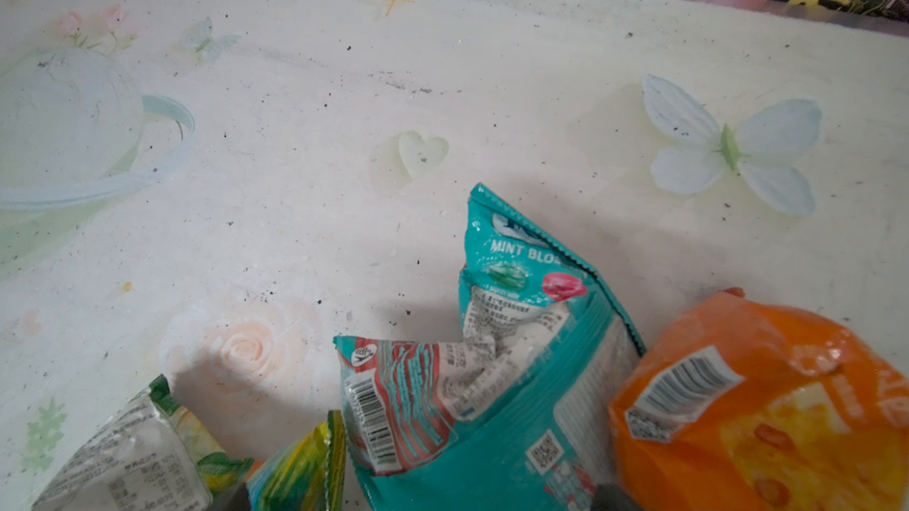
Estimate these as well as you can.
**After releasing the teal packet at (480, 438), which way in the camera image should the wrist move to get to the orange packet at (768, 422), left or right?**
Right

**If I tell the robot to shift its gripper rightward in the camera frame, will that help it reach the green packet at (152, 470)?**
No

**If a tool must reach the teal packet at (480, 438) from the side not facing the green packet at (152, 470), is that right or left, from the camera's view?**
Right

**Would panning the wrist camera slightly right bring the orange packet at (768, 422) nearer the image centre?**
Yes

